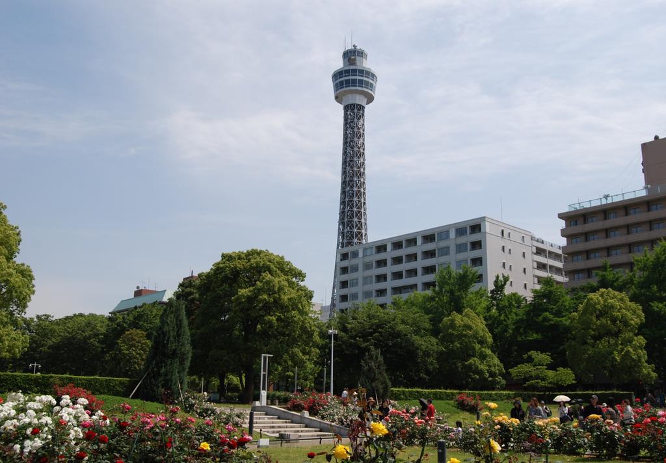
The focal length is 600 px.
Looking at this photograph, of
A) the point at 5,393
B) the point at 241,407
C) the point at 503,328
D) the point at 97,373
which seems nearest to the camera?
the point at 5,393

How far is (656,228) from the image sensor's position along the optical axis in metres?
67.8

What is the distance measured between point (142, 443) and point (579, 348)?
136 ft

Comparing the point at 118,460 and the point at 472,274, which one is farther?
the point at 472,274

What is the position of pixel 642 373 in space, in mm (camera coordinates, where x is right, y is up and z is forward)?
(21524, -9870, 41562)

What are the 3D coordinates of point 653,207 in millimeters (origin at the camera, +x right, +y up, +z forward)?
(36773, 2720, 68562)

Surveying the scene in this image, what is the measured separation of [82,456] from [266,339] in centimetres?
3165

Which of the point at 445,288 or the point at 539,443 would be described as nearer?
the point at 539,443

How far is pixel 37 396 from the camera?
37.2 feet

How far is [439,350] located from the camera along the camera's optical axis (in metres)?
46.3

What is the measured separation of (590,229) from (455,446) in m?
61.2

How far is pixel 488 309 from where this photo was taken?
59531mm

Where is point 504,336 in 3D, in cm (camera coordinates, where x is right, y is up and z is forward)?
(1546, -947, 5397)

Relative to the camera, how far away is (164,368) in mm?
27422

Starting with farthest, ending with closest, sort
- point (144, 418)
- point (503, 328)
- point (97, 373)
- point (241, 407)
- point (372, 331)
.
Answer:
1. point (97, 373)
2. point (503, 328)
3. point (372, 331)
4. point (241, 407)
5. point (144, 418)

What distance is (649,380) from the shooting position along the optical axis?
42125 mm

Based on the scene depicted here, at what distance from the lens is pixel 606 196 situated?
72.6m

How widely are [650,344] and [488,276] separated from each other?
34.0m

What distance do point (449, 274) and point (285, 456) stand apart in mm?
46445

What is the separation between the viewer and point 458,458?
15.4 meters

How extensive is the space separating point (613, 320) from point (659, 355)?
5.91m

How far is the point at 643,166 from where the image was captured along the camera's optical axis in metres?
73.8

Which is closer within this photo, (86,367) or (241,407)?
(241,407)
